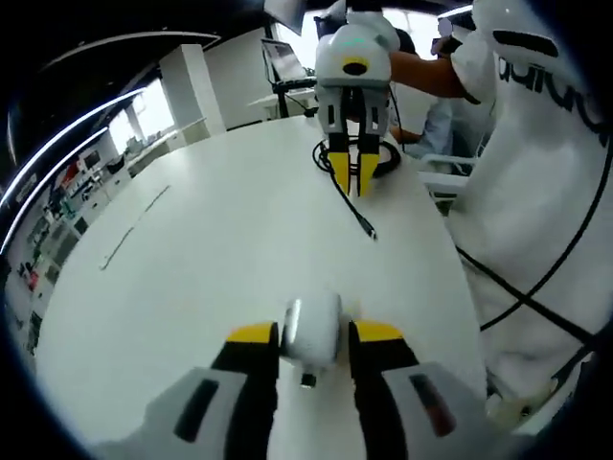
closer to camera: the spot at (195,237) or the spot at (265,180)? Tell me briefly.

The spot at (195,237) is closer.

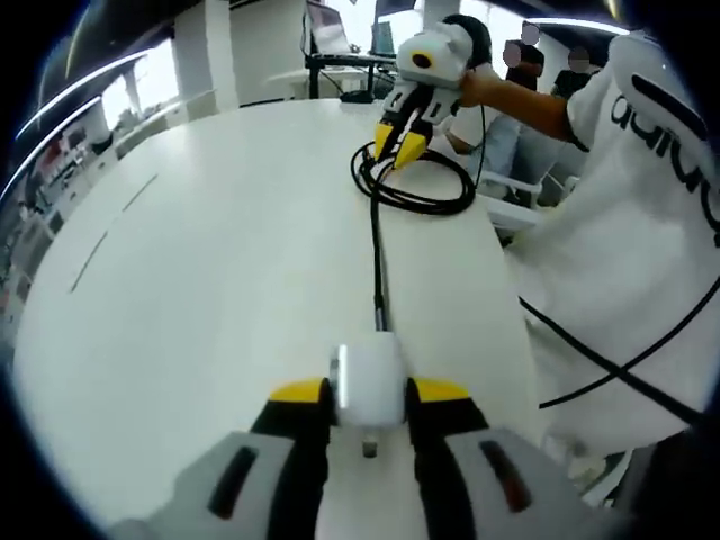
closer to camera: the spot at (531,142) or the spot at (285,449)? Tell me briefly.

The spot at (285,449) is closer.

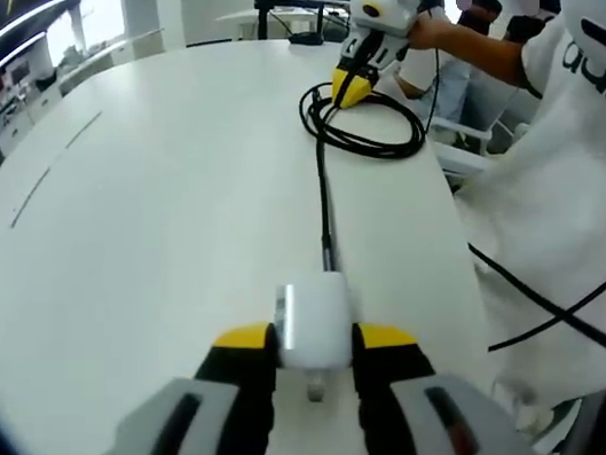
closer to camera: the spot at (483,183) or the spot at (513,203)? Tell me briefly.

The spot at (513,203) is closer.

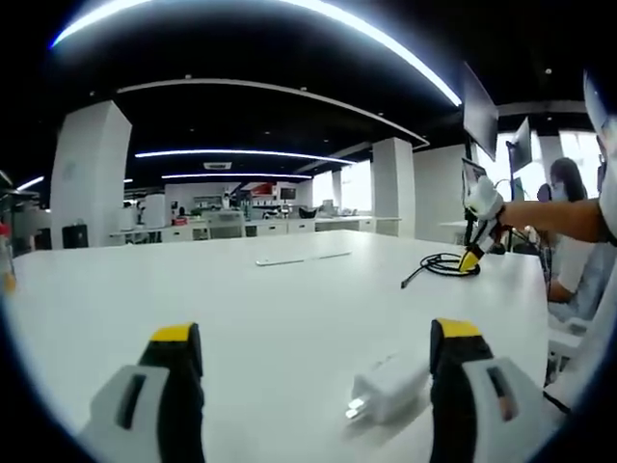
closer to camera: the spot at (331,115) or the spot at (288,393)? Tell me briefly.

The spot at (288,393) is closer.

